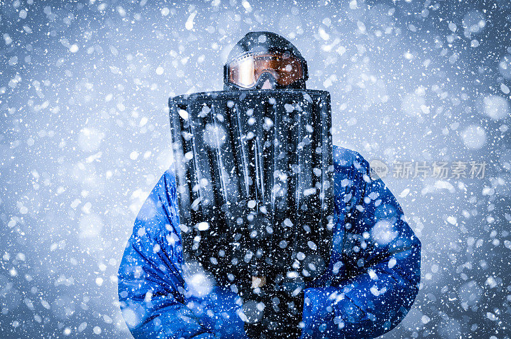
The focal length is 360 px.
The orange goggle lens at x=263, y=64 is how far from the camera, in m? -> I'd say 0.911 m.
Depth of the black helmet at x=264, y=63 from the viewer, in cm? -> Its depth is about 91.2 cm.
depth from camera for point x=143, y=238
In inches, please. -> Somewhere near 31.5 in.
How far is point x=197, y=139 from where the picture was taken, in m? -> Point x=197, y=139 sits about 0.683 m away.
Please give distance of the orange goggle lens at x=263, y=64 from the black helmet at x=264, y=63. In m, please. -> My estimate is 0.005 m.
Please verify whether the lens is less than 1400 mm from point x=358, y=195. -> yes
